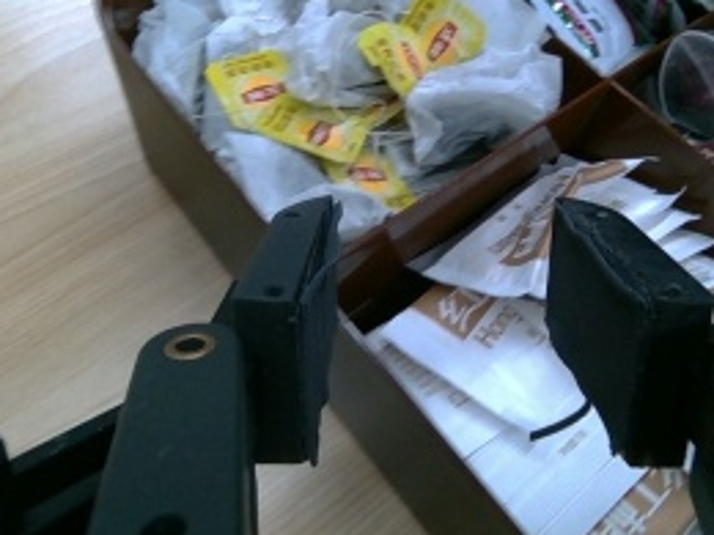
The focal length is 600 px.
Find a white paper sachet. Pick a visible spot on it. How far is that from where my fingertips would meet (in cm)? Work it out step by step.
Where the fingertips would meet: at (443, 253), depth: about 11.4 cm
White paper sachet: at (468, 333), depth: about 16.7 cm
Ahead = object depth - fingertip depth = 16.7 - 11.4 = 5.3 cm
Right of the fingertips: about 1.1 cm
Down from the fingertips: about 2.6 cm
Total distance = sqrt(ahead^2 + right^2 + down^2) = sqrt(5.3^2 + 1.1^2 + 2.6^2) = 6.0 cm
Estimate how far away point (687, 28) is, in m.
0.219
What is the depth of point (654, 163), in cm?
19.7
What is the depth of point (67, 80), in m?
0.228
